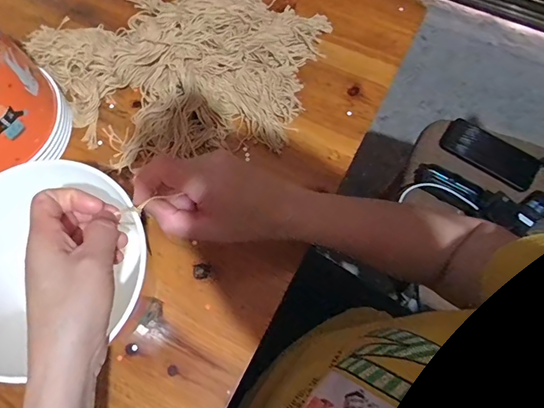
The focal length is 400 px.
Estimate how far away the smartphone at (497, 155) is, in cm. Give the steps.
Edge pixels: (445, 129), (534, 178)
Actual size parallel to the image plane: about 19.7 cm
Size in pixels = sqrt((534 - 445)^2 + (178 - 129)^2) = 102 px
Distance from the camera = focal length * actual size / size in pixels = 400 * 19.7 / 102 = 77.3 cm
